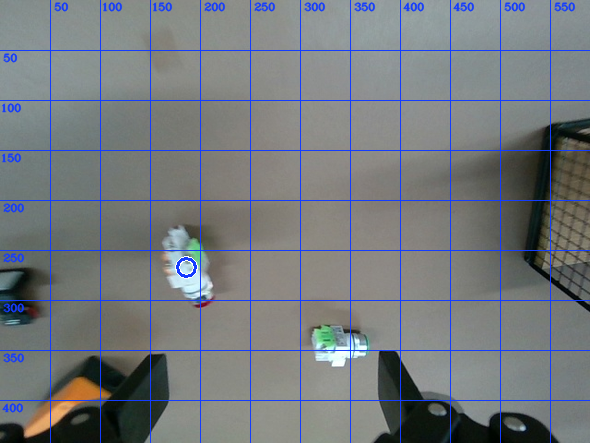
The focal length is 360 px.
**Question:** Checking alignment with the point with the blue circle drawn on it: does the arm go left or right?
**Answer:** left

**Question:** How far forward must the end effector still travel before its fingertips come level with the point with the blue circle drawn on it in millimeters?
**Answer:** 173 millimeters

